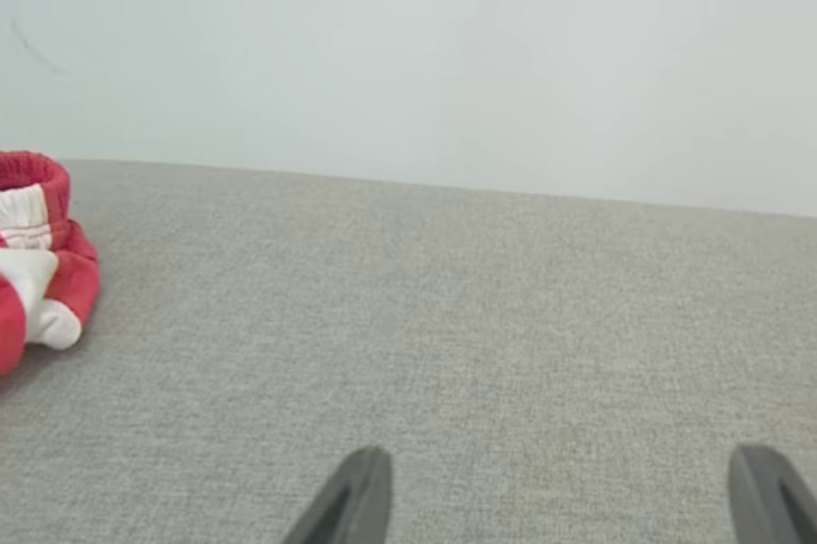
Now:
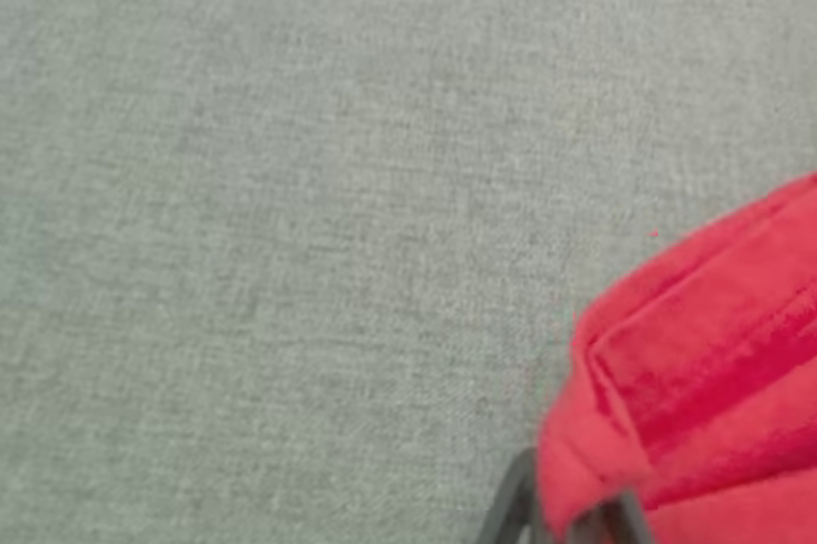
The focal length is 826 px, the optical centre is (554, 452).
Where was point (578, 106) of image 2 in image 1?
out of view
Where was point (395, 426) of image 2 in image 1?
out of view
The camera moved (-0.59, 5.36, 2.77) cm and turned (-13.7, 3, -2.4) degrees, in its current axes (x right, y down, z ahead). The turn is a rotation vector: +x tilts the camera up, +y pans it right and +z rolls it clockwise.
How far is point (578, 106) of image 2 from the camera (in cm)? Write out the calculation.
In image 1: out of view, so can't triangulate
Estimated depth ≈ 18.4 cm
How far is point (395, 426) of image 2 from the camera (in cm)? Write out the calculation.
In image 1: out of view, so can't triangulate
Estimated depth ≈ 13.3 cm
